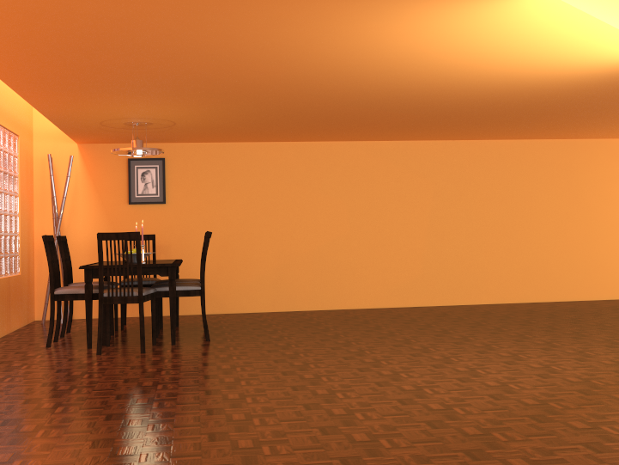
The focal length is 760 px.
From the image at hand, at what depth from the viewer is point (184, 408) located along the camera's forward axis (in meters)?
3.33

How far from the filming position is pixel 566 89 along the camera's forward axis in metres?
5.32

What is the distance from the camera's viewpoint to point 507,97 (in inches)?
219

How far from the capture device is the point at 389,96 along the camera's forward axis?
5378 mm

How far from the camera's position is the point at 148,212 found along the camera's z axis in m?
7.50

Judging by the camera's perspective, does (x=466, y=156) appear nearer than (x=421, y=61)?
No

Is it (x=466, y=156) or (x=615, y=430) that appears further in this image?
(x=466, y=156)

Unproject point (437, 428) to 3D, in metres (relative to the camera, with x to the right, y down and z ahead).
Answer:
(0.48, 0.74, 2.91)

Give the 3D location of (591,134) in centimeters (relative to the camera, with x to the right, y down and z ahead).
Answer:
(288, -100, 783)

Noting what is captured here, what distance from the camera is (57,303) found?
18.6 feet

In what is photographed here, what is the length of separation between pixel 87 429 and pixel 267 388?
3.28 ft

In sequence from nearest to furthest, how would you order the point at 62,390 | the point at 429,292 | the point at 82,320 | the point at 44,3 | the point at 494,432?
1. the point at 494,432
2. the point at 44,3
3. the point at 62,390
4. the point at 82,320
5. the point at 429,292

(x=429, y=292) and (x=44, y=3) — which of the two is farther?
(x=429, y=292)

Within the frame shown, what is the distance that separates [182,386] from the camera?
384cm

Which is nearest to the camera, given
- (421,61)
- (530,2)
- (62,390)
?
(530,2)

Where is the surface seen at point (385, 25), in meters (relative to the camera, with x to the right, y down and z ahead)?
(0.36, -0.97, 3.55)

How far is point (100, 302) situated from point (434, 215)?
4023 millimetres

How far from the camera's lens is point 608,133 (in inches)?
307

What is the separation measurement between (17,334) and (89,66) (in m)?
2.92

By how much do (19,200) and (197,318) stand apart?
195 centimetres

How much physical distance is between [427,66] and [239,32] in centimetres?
134

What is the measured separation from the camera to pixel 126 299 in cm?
502

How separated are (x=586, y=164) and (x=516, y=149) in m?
0.80
